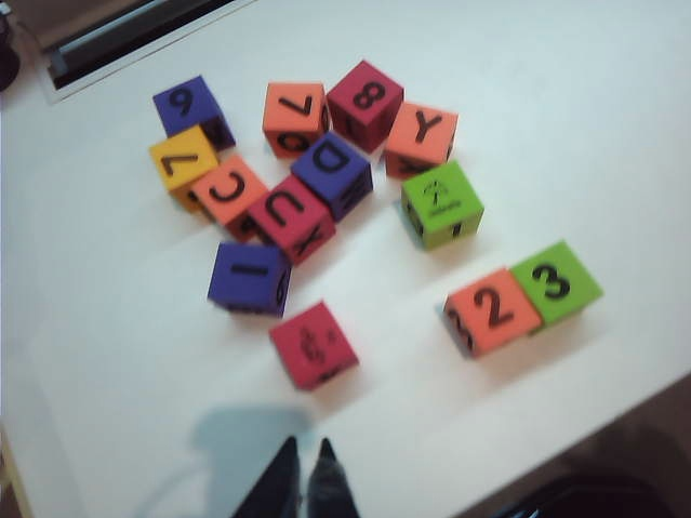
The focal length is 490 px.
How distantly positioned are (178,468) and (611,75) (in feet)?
1.73

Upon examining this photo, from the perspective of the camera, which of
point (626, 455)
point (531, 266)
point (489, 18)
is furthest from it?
point (626, 455)

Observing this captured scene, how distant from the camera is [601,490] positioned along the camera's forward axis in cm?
95.6

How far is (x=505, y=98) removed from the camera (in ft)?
1.56

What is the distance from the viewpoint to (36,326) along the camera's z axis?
46.1 centimetres

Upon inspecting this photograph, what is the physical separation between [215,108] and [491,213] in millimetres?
268

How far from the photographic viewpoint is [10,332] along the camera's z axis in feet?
1.52

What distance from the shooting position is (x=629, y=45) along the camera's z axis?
0.47m

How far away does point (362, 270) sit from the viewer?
440 mm

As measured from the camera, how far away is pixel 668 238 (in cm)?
41.5

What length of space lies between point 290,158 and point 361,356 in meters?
0.20

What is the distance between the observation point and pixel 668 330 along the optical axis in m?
0.39

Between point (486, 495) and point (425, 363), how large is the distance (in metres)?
0.11

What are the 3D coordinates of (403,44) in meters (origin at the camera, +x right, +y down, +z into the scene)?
(0.060, -0.221, 0.508)

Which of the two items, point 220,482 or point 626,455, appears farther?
point 626,455

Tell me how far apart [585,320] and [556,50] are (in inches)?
10.60

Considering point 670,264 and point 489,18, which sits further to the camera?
point 489,18

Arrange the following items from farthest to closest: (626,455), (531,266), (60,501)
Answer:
1. (626,455)
2. (60,501)
3. (531,266)

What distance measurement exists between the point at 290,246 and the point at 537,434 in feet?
0.81

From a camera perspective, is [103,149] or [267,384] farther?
[103,149]

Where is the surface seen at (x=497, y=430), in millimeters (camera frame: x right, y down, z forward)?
(120, 135, 385)

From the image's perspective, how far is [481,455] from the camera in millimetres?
381

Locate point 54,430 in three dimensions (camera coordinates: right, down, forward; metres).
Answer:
(-0.250, 0.148, 0.428)
